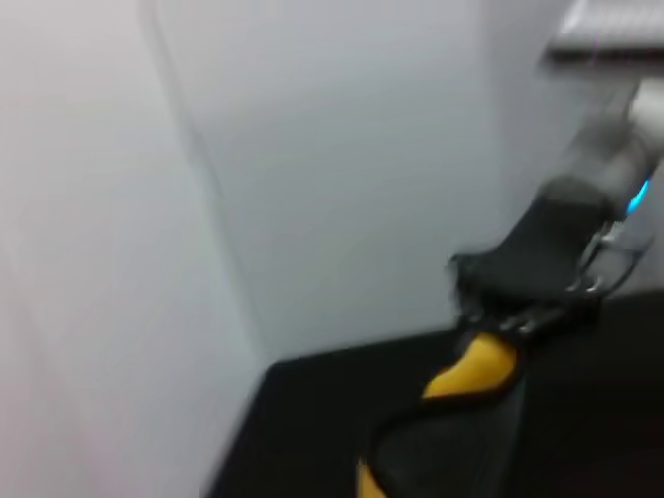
Depth reading at the pale wall located at column 310, row 156? (Unit: inches) Format: JSON
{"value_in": 34.4}

Now determine: point column 490, row 28 or point column 263, row 347, which is farther from the camera? Format: JSON
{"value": "point column 263, row 347"}

What's the camera depth reading for point column 180, row 269? (Unit: inches) Format: JSON
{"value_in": 30.2}

Depth estimate for point column 190, row 93, please. (Unit: inches) Format: JSON
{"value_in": 33.8}

